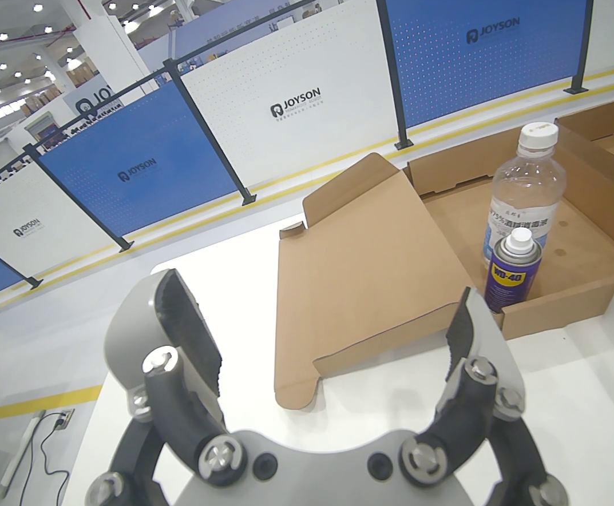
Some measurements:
Query: How far apart are pixel column 282, row 187 and pixel column 126, row 41 in real space, point to point?
1. 2.05 m 2. 2.89 m
Result: 1. 2.05 m
Query: So which is further, pixel column 161, row 214 or pixel column 150, row 128?
1. pixel column 161, row 214 2. pixel column 150, row 128
Result: 1. pixel column 161, row 214
Query: How far off is pixel column 329, row 172 from pixel column 161, row 214?
1. 8.06 m 2. 3.71 m 3. 1.70 m
Result: 3. 1.70 m
Query: camera to pixel column 72, row 369 distance pls
1. 1.79 m 2. 1.00 m
Result: 1. 1.79 m
